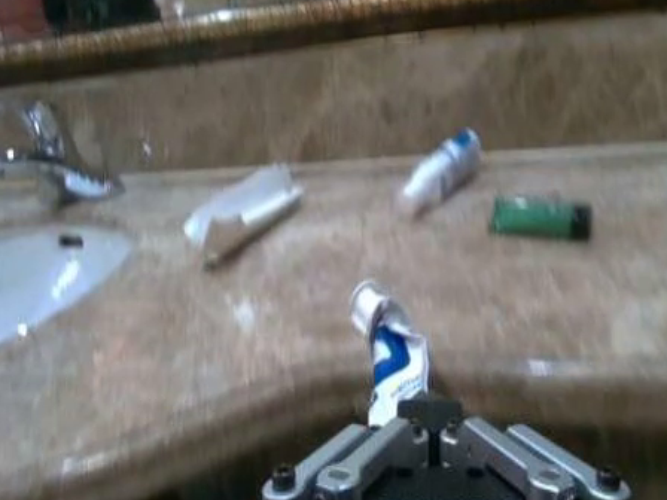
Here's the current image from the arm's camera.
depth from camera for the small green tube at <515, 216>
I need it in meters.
0.488
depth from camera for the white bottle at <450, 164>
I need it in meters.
0.576
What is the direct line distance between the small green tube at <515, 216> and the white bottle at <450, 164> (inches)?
4.6
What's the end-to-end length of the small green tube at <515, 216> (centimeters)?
9.4
